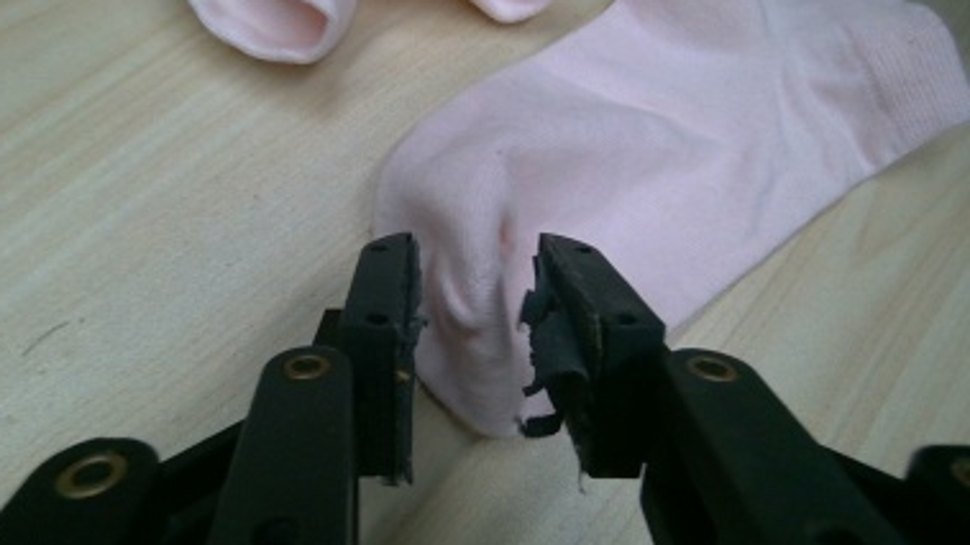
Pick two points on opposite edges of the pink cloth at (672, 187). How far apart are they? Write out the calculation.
Actual size ≈ 7.7 cm
Edge pixels: (567, 38), (737, 278)
Size in pixels = √((737 − 567)² + (278 − 38)²) = 294 px
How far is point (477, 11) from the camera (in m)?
0.15
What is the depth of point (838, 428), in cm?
12.4
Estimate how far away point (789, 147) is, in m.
0.15
